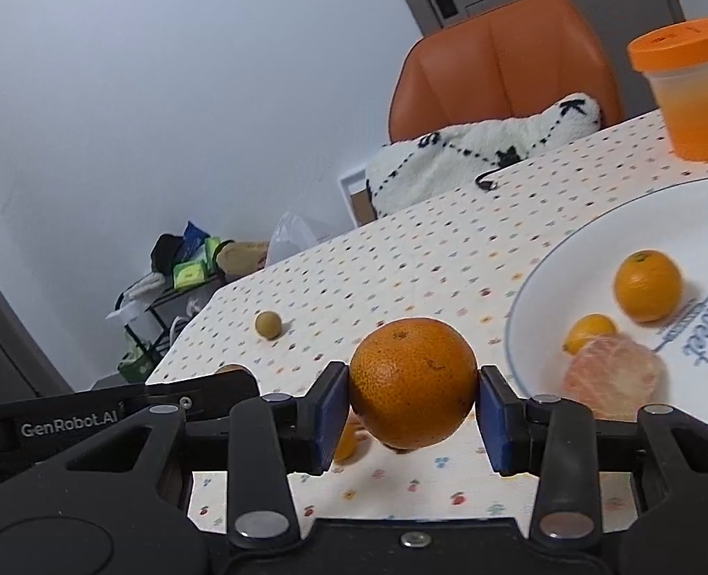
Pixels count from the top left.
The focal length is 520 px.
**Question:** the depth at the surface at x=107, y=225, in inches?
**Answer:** 85.5

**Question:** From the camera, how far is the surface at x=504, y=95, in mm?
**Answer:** 939

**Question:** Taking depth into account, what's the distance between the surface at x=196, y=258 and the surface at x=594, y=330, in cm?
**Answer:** 193.3

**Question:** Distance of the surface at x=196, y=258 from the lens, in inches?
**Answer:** 79.3

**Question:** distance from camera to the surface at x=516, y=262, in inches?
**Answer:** 15.0

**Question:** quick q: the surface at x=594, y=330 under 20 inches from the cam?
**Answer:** Yes.

